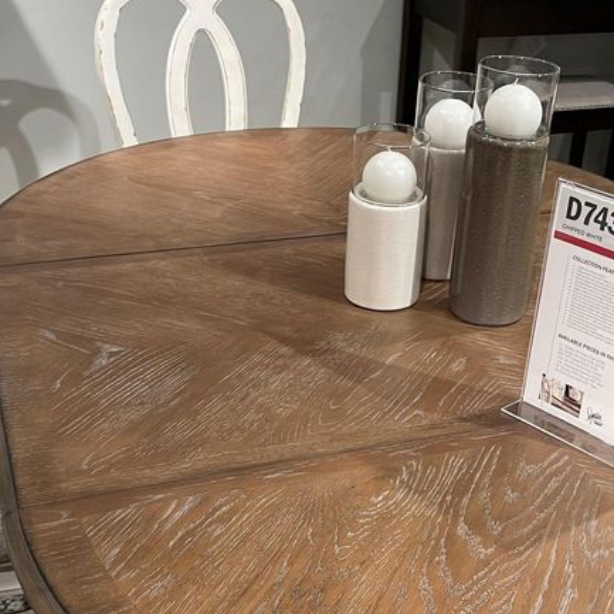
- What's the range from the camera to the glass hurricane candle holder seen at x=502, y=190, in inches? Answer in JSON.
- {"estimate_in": 63.8}
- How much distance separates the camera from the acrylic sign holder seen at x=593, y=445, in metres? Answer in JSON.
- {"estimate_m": 1.519}
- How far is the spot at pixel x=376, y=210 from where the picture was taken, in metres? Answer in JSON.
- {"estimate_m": 1.675}
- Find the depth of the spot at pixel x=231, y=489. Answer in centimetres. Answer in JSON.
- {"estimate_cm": 141.8}
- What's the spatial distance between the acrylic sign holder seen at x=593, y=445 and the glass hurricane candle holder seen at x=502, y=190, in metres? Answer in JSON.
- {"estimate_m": 0.324}
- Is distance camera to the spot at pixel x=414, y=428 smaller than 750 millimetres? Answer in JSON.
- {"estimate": false}
